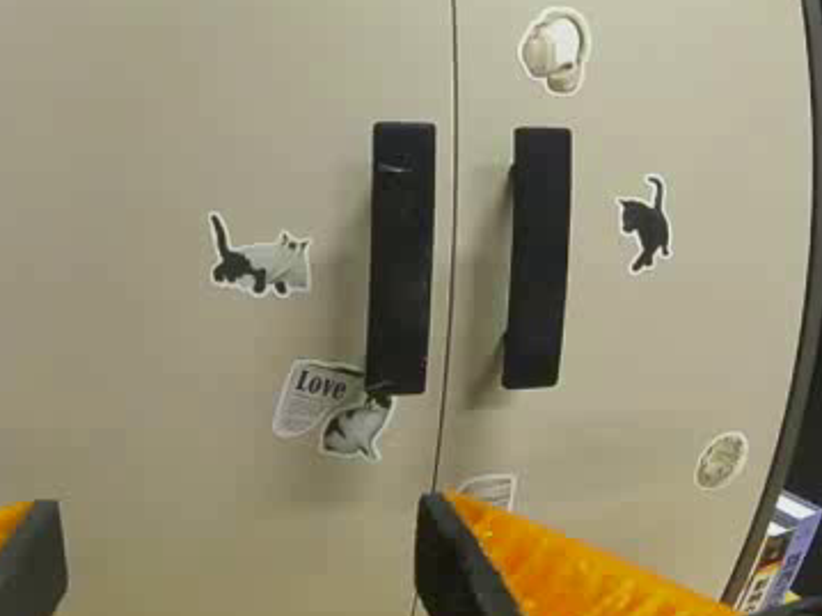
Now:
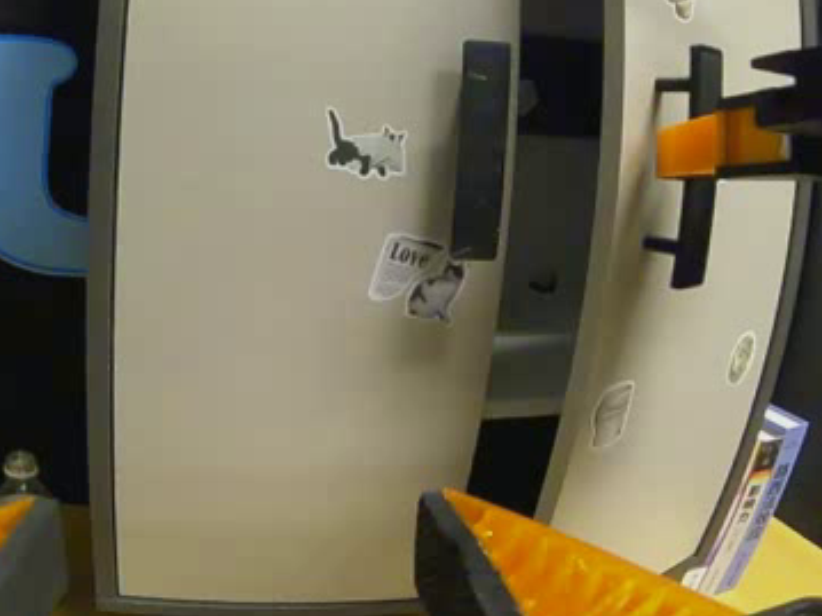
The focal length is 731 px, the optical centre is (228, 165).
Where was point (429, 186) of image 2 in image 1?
[339, 300]
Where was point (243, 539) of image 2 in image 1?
out of view
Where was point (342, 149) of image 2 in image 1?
[230, 263]
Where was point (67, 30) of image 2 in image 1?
out of view
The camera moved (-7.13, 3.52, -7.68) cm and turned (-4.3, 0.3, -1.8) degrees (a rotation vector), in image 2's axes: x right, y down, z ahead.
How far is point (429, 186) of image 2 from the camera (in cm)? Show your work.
Match in image 1: (339, 300)
Lens distortion: too large to triangulate
Depth ≈ 44.4 cm
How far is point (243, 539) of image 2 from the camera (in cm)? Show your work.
Match in image 1: out of view, so can't triangulate
Depth ≈ 47.1 cm
